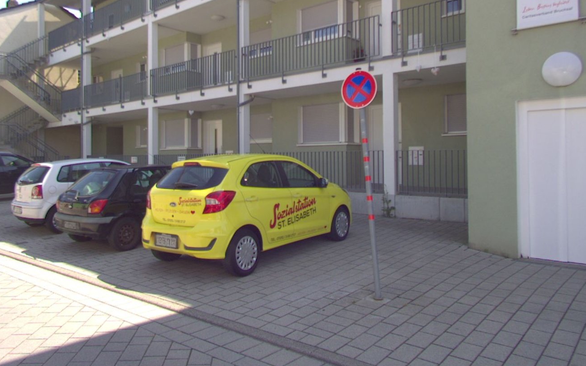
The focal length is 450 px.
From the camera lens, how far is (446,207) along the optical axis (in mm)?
9351

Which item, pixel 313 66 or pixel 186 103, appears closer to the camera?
pixel 313 66

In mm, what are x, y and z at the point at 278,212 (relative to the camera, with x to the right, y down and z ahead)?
(-200, 383, 6240)

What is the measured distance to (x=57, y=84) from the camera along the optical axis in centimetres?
2336

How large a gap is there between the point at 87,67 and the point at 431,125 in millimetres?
14975

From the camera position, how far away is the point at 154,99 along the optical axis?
51.2 ft

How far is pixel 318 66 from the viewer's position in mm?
12995

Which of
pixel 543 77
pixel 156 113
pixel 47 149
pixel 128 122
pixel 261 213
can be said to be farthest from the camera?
pixel 47 149

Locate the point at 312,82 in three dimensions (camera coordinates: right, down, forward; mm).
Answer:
(491, -2490, 11280)

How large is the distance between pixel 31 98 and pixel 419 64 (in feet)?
57.8

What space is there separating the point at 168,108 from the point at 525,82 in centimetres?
1152

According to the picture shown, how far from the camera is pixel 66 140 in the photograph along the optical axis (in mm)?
23850

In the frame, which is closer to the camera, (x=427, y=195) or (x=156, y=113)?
(x=427, y=195)

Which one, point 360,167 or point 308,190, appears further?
point 360,167

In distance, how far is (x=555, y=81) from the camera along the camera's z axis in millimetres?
6309

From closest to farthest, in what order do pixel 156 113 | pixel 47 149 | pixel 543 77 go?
pixel 543 77 < pixel 156 113 < pixel 47 149

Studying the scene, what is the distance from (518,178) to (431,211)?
3.04m

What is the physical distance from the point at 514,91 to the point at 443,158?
5092mm

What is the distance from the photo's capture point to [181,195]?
568 centimetres

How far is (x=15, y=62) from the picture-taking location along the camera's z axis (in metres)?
18.8

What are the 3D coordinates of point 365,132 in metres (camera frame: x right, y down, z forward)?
(2.09, -1.42, 13.05)

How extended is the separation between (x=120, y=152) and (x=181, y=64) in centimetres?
797

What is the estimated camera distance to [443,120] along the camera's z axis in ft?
38.1
